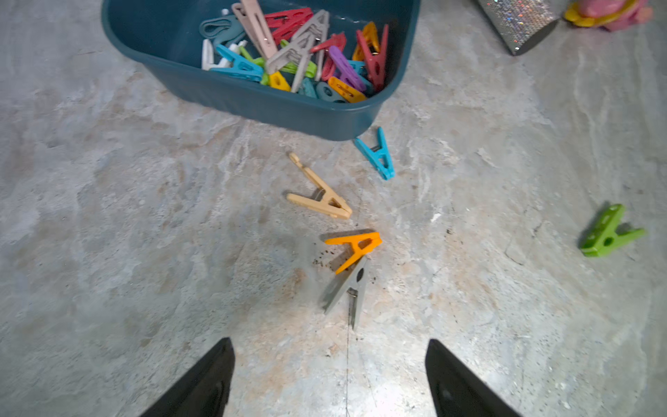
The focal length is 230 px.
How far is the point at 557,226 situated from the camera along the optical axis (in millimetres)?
217

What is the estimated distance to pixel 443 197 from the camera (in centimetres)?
22.2

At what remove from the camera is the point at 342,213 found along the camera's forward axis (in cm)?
20.3

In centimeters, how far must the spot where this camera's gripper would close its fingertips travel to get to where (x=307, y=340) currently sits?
11.1

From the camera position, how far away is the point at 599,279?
0.21 meters

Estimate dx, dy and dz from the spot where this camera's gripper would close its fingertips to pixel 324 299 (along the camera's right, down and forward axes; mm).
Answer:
(-4, 20, 105)

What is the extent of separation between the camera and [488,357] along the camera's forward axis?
19.2 cm

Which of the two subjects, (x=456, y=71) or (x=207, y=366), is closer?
(x=207, y=366)

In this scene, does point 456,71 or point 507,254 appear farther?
point 456,71

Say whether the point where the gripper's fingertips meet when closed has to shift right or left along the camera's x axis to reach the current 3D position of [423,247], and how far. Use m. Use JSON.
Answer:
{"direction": "right", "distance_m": 0.085}

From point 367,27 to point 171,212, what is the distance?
0.26m

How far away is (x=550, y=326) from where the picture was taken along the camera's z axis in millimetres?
198

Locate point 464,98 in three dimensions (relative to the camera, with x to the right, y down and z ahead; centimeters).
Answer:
(14.3, -11.2, 24.6)

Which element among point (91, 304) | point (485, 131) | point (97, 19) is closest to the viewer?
point (91, 304)

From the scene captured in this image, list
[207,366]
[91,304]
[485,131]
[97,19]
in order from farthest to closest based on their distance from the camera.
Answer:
1. [97,19]
2. [485,131]
3. [91,304]
4. [207,366]

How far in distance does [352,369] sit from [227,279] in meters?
0.12

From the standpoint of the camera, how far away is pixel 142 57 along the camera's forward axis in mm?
176

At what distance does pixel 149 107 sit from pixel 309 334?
25.9cm

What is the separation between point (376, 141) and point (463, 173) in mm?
90

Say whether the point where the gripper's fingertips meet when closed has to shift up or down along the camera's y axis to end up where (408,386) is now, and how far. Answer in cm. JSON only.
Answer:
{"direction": "down", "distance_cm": 8.0}

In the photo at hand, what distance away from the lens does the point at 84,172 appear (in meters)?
0.22

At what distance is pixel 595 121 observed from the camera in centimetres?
24.1

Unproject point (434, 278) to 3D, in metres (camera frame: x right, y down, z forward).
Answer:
(0.092, 0.055, 0.205)

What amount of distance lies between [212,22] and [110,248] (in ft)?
0.76

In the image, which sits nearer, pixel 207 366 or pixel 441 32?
pixel 207 366

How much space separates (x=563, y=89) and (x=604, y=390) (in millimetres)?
266

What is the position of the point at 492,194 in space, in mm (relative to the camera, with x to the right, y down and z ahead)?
(156, -16, 223)
